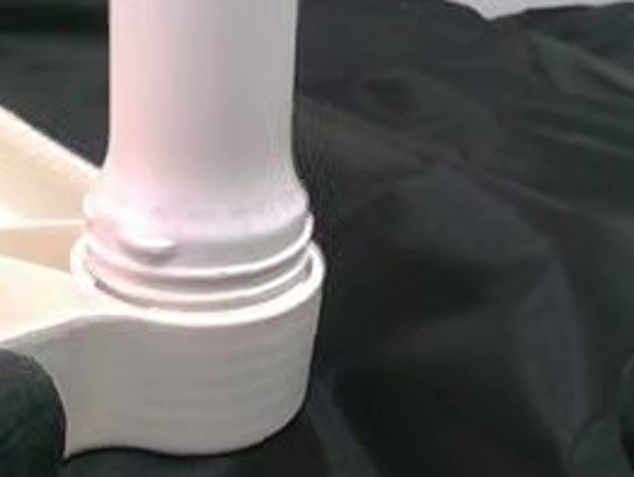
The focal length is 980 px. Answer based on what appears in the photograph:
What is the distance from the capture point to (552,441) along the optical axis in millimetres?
187

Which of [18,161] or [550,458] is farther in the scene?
[18,161]

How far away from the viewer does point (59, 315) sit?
0.17m

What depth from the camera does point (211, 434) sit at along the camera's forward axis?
7.12 inches

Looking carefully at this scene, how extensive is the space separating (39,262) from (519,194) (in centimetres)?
15.5

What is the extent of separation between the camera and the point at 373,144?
335mm

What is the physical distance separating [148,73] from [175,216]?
25 mm

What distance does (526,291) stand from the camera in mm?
243

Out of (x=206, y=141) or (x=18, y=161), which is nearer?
(x=206, y=141)

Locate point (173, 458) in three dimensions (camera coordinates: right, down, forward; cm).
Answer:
(-2.7, 4.2, 18.3)

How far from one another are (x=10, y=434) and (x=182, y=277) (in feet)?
0.29

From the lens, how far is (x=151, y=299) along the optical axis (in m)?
0.17

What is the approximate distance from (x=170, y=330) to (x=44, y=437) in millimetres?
81

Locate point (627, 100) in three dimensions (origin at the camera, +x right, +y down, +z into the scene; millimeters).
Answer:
(126, -56, 406)

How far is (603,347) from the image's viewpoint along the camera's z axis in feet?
0.72

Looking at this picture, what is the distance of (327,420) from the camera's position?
0.19m

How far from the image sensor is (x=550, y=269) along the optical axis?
0.837ft

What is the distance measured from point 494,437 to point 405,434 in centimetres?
1.7

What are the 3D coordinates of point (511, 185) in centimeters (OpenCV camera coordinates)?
(6.1, -1.7, 31.1)
